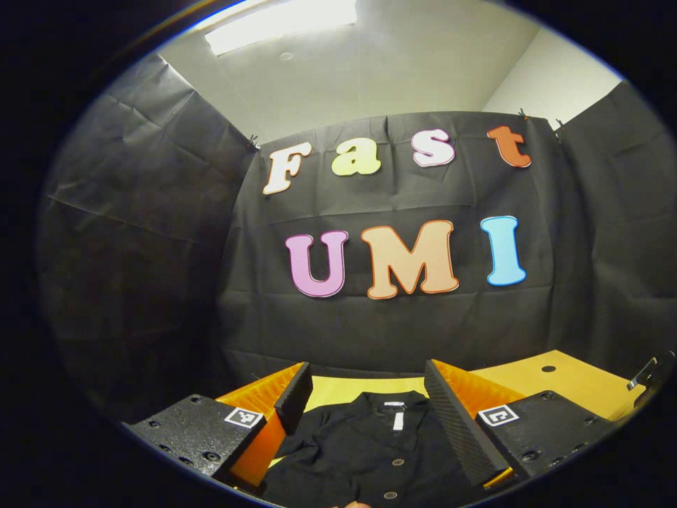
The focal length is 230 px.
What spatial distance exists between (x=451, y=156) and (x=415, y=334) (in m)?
0.79

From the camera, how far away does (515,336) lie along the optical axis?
55.9 cm

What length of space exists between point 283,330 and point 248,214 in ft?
2.22

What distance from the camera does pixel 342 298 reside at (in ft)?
2.72

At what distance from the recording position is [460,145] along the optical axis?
706mm

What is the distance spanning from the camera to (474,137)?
678mm

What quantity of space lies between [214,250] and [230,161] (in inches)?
20.01

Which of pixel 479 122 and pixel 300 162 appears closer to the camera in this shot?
pixel 479 122

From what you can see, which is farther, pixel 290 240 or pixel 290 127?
pixel 290 127

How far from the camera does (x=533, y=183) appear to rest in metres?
0.57

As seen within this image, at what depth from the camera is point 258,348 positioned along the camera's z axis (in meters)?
0.92

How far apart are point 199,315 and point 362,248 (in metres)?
0.78

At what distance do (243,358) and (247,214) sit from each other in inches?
32.46

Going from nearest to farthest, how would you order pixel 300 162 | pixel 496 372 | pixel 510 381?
pixel 510 381, pixel 496 372, pixel 300 162

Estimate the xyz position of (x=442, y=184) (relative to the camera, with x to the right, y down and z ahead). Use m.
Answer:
(0.380, -0.300, 0.731)

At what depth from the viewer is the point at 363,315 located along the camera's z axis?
2.600 feet

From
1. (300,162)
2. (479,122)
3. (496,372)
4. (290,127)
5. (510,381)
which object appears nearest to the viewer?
(510,381)

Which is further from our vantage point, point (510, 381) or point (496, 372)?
point (496, 372)

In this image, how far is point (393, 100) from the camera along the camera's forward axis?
164.2cm

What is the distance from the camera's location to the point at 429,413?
0.36 meters

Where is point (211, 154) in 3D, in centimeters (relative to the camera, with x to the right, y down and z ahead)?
(-60.5, -51.2, 80.6)

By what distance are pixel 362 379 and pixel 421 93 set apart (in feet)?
7.97

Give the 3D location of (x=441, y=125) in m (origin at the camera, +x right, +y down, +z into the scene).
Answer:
(0.430, -0.655, 0.751)
